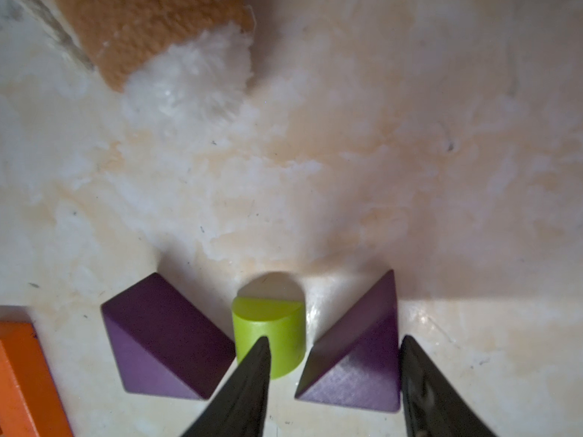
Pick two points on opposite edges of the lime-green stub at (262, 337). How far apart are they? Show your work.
True size ~ 3.2 cm
Opposite edges: (234, 337), (305, 337)
Size in the image = 305 - 234 = 71 px
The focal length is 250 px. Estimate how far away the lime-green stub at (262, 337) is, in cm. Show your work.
Depth = focal length * true size / size in the image = 250 * 3.2 / 71 = 11.3 cm
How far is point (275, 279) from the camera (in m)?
0.123
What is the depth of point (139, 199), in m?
0.124
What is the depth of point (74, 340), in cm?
15.1
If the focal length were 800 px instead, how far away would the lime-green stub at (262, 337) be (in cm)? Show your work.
Depth = focal length * true size / size in the image = 800 * 3.2 / 71 = 36.1 cm
